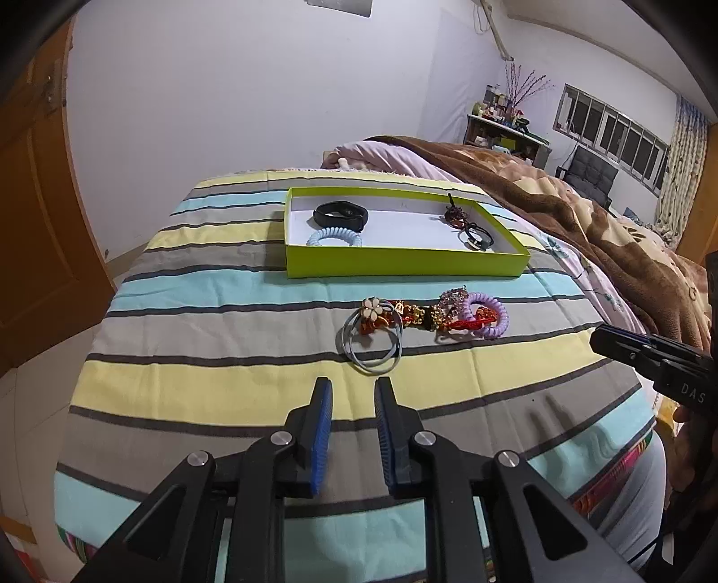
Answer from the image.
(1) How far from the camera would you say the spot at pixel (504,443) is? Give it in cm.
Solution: Measured from the camera, the spot at pixel (504,443) is 16 cm away.
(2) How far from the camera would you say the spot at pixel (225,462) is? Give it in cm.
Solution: Measured from the camera, the spot at pixel (225,462) is 7 cm away.
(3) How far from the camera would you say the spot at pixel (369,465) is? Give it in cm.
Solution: Measured from the camera, the spot at pixel (369,465) is 14 cm away.
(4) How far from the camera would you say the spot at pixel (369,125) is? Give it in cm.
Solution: Measured from the camera, the spot at pixel (369,125) is 140 cm away.
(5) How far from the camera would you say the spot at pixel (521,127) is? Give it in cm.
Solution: Measured from the camera, the spot at pixel (521,127) is 171 cm away.
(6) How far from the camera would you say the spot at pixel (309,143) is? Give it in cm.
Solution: Measured from the camera, the spot at pixel (309,143) is 126 cm away.
